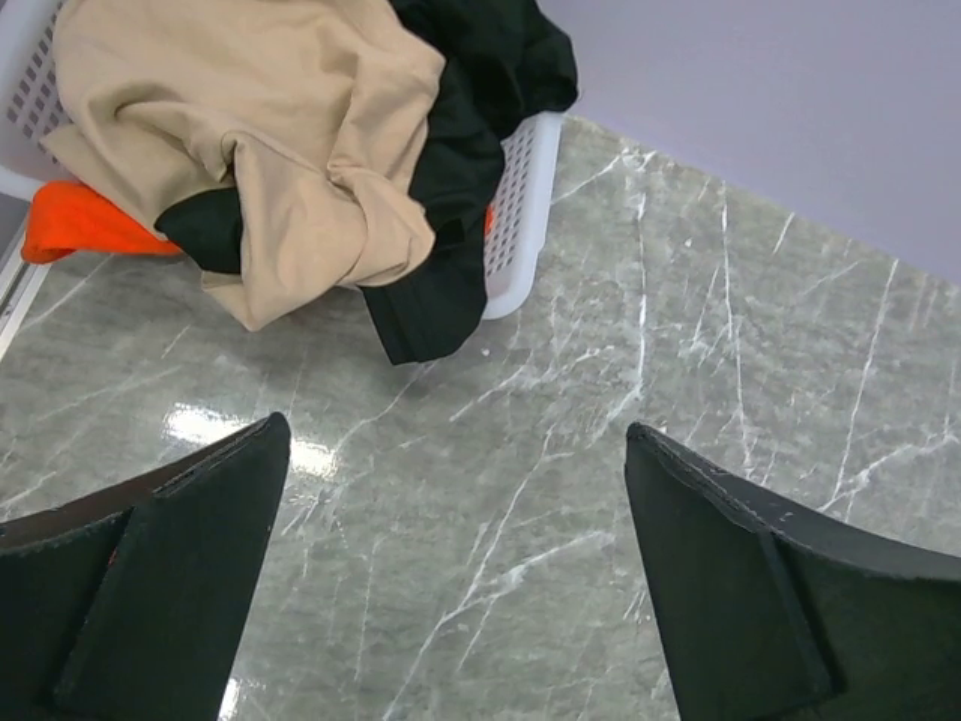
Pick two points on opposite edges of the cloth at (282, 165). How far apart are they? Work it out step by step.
True span ~ 20.2 cm
Opposite edges: (65, 165), (413, 165)
Span in pixels = 413 - 65 = 348 px
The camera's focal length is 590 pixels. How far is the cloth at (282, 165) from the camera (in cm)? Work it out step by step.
Depth = focal length * true span / span in pixels = 590 * 20.2 / 348 = 34.2 cm
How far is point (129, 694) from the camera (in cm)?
8.4
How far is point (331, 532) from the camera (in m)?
0.425
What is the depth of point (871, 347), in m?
0.630
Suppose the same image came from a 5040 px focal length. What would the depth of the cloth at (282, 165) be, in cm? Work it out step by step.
Depth = focal length * true span / span in pixels = 5040 * 20.2 / 348 = 292.6 cm
